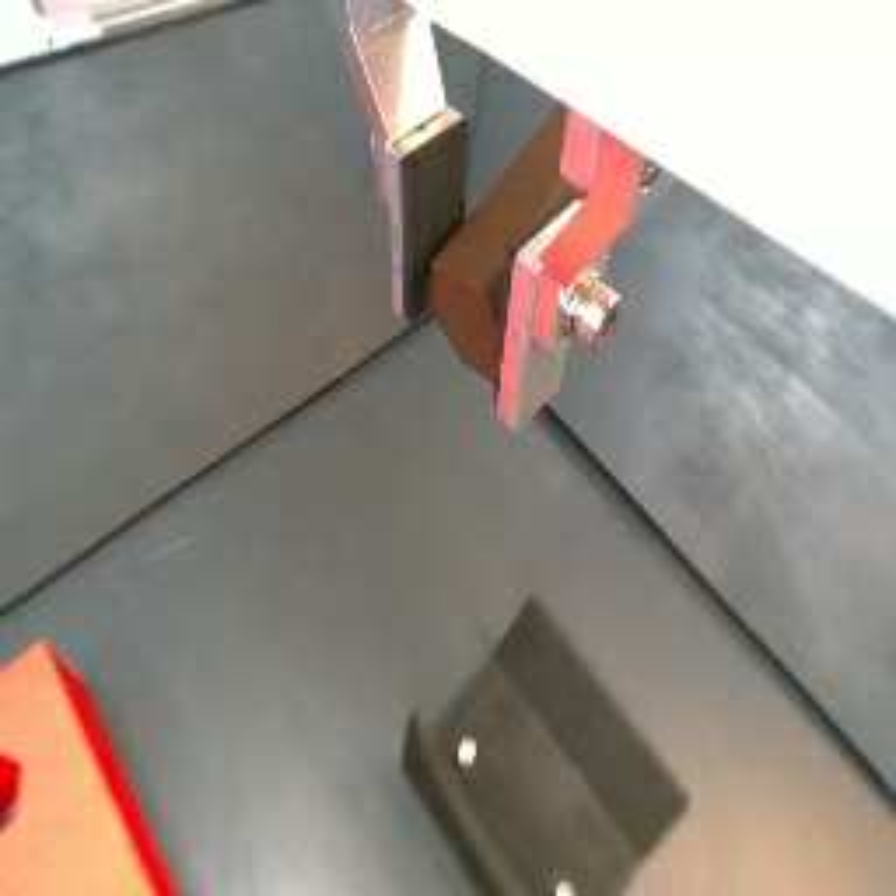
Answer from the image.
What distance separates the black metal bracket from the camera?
Approximately 31.9 centimeters
